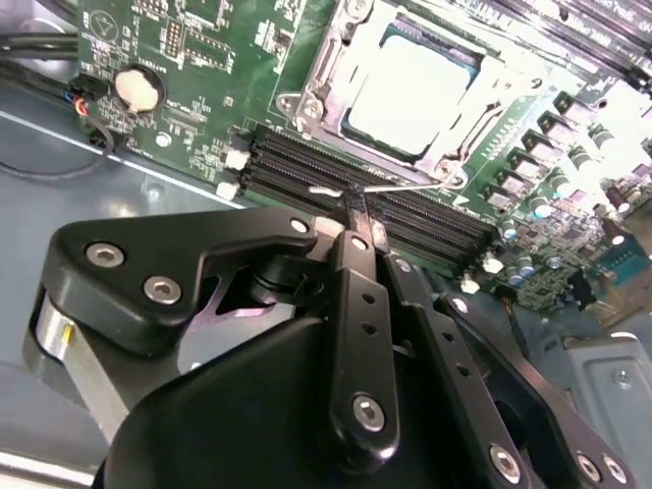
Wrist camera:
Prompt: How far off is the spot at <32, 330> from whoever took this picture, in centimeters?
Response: Looking through the camera, the spot at <32, 330> is about 7.7 centimeters away.

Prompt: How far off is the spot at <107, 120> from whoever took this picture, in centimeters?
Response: Looking through the camera, the spot at <107, 120> is about 20.6 centimeters away.

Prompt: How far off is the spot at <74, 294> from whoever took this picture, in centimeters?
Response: Looking through the camera, the spot at <74, 294> is about 6.8 centimeters away.

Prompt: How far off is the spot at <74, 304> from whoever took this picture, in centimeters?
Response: Looking through the camera, the spot at <74, 304> is about 6.9 centimeters away.

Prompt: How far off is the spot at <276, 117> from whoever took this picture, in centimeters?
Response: Looking through the camera, the spot at <276, 117> is about 19.5 centimeters away.

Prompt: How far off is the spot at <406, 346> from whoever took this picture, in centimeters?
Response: Looking through the camera, the spot at <406, 346> is about 9.5 centimeters away.

